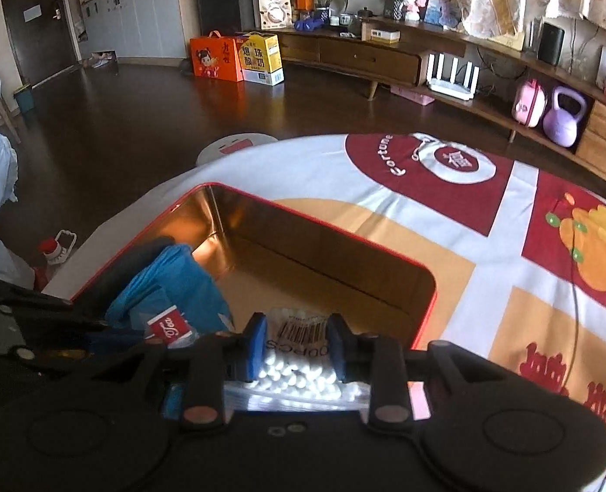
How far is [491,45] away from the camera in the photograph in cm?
111.7

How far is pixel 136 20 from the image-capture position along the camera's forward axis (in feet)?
7.540

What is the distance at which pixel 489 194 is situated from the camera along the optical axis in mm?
320

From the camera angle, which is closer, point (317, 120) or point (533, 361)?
point (533, 361)

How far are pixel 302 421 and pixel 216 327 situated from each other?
6.17 inches

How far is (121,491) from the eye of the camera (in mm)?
32

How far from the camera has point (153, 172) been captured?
127.8cm

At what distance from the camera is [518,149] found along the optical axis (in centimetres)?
130.1

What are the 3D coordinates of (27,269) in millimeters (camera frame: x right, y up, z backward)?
(-724, -63, -623)

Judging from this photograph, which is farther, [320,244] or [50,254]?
[50,254]

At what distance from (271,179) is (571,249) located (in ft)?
1.122

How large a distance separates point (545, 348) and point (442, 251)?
12.6 cm

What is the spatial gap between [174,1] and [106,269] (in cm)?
275.6

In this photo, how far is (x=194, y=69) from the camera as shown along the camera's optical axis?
205.4 cm

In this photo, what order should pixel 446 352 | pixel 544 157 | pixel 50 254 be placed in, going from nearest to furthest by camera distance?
pixel 446 352, pixel 50 254, pixel 544 157

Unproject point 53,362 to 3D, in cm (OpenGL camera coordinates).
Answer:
(-9.1, -4.3, -8.7)

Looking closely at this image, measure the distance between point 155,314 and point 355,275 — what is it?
0.132m

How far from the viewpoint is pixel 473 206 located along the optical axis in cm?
30.5

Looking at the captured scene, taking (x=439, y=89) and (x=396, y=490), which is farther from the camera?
(x=439, y=89)

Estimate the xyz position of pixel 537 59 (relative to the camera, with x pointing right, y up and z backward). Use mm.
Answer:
(1129, 891, -1055)

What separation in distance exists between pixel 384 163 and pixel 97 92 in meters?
3.000

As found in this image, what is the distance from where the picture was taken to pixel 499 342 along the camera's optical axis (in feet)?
0.665

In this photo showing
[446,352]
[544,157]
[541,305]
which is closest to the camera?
[446,352]
